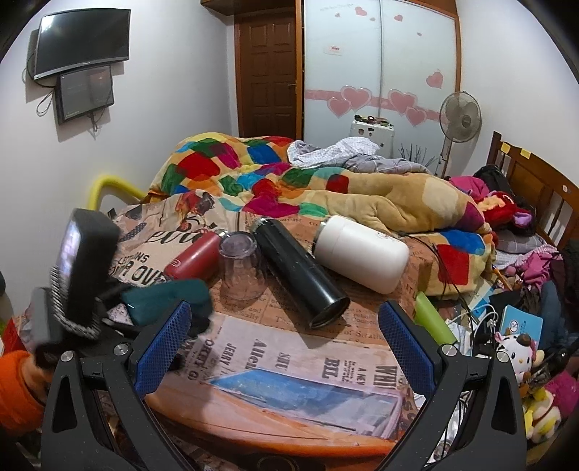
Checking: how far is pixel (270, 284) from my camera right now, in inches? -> 13.7 inches
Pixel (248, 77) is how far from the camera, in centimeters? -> 223.8 centimeters
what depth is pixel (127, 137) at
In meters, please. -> 1.163 meters
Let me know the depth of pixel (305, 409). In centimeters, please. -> 19.9 centimeters
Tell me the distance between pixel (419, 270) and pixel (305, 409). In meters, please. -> 0.361 meters
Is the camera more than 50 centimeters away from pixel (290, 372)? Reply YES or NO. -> NO
